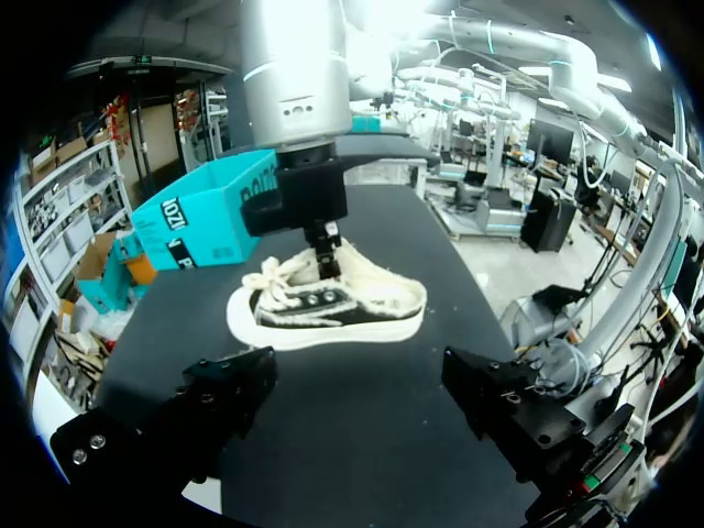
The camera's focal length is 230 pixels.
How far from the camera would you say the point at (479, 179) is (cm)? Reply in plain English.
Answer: The point at (479, 179) appears at a camera distance of 204.4 centimetres.
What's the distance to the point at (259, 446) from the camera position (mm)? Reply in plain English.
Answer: The distance from the camera to the point at (259, 446) is 175 millimetres.
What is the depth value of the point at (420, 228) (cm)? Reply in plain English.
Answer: The distance from the camera to the point at (420, 228) is 51.2 centimetres.
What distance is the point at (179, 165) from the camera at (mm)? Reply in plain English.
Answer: Along the camera's viewing axis, the point at (179, 165) is 2366 millimetres out.
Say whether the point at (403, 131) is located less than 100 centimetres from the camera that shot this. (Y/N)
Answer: N
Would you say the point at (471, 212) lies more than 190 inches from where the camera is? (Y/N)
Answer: N
